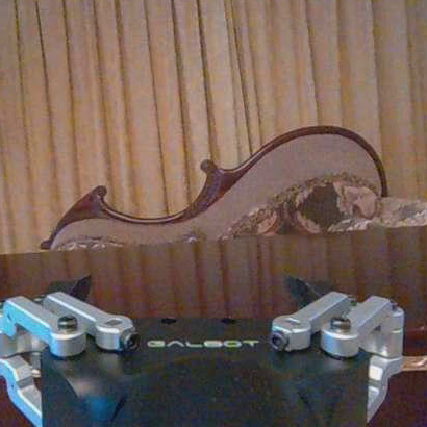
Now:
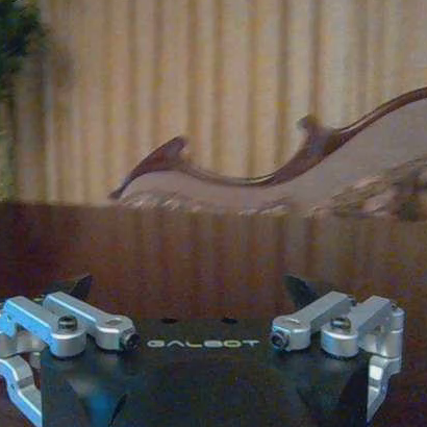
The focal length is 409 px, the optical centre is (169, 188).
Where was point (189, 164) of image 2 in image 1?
[110, 209]
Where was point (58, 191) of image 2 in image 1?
out of view
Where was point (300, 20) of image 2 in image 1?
[193, 79]
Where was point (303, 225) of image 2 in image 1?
[193, 245]
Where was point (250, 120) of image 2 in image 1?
[161, 165]
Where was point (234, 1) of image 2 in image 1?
[136, 65]
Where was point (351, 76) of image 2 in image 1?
[239, 123]
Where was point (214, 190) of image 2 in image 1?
[135, 230]
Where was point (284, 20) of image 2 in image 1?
[180, 79]
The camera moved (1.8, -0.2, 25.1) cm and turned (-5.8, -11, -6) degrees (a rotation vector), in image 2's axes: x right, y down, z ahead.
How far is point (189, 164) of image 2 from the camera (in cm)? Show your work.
Match in image 1: (110, 209)
Lens distortion: small
With the camera's turn undone = (110, 209) rotated by (5.8, 11, 6) degrees = (189, 165)
Shift in y = 165 − 164 = 1 px, too small to triangulate
Depth by eye ≈ 183.5 cm
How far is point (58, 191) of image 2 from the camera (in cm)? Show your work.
Match in image 1: out of view, so can't triangulate
Depth by eye ≈ 270.9 cm
